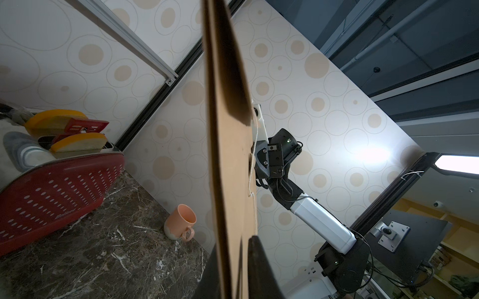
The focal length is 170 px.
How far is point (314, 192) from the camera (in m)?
0.754
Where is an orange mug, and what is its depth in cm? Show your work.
Pixel: (180, 221)
Edges: (166, 220), (194, 224)
Span in pixels = sqrt((194 - 166)^2 + (224 - 220)^2) = 28 px
True span: about 10.4 cm
Distance = focal length * true span / span in pixels = 170 * 10.4 / 28 = 63.1 cm
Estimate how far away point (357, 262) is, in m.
0.399
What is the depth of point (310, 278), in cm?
44.1
